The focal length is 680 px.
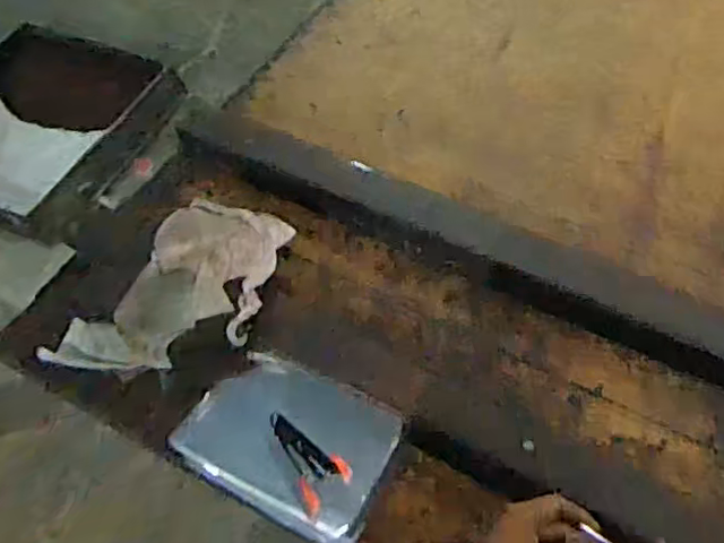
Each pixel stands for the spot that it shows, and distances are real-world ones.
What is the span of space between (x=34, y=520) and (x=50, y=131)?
2.765 ft

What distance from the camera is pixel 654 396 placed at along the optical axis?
2.195 ft

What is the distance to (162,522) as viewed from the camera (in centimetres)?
144.4

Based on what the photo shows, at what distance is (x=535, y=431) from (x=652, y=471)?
0.12 metres

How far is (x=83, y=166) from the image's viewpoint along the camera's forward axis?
1724 millimetres

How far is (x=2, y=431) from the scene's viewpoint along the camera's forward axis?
1.63m

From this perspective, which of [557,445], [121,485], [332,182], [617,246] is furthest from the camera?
[121,485]

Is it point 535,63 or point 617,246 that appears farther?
point 535,63

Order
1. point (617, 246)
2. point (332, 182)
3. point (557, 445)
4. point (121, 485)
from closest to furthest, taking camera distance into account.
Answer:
1. point (557, 445)
2. point (617, 246)
3. point (332, 182)
4. point (121, 485)

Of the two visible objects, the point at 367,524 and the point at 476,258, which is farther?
the point at 476,258

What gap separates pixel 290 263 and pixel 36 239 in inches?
43.14

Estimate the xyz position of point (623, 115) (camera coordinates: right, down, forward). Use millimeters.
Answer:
(353, -208, 849)

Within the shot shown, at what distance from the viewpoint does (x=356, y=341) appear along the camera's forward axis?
29.53 inches

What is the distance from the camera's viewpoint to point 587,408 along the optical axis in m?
0.68

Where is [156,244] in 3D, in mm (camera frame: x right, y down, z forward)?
(-213, -32, 780)

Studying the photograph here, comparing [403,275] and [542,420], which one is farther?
[403,275]

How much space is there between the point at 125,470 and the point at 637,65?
1249 millimetres

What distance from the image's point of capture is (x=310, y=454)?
2.268 feet

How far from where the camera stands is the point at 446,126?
88.9cm

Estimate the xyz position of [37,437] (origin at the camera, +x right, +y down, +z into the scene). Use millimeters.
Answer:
(-637, 326, 1568)

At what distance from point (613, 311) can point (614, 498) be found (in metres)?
0.20

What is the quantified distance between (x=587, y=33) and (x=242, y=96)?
0.51 meters

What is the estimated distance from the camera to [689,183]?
2.558ft
